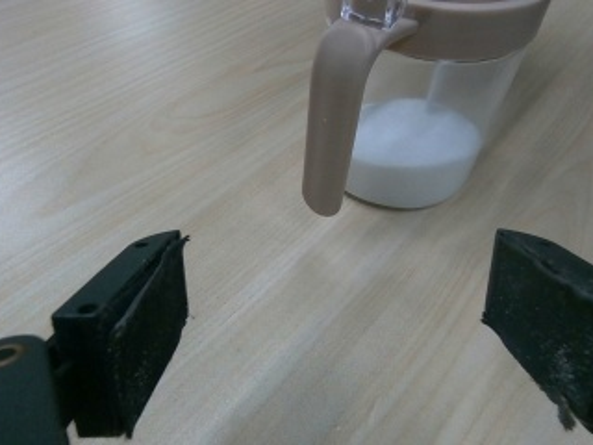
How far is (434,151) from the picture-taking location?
6.53 inches

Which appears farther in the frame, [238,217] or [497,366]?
[238,217]

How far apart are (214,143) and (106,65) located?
0.116 metres

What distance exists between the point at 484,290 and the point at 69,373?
0.495 feet

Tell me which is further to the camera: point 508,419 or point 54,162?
point 54,162

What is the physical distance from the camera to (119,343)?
67mm

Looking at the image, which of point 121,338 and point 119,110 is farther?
point 119,110

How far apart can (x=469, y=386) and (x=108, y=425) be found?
0.118m

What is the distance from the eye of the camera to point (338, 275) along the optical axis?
0.168m

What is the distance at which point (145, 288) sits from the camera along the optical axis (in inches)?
3.00

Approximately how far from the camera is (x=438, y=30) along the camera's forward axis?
12.3 cm

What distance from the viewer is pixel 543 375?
2.96 inches

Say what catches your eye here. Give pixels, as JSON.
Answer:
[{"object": "clear jug", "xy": [417, 102]}]

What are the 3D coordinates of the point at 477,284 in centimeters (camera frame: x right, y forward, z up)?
(7.5, 16.5, -2.6)

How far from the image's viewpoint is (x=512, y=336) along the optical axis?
0.084 meters

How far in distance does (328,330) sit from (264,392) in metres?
0.032

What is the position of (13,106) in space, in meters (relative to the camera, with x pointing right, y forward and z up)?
(-0.168, 0.242, 0.069)

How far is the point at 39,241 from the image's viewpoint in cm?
17.8
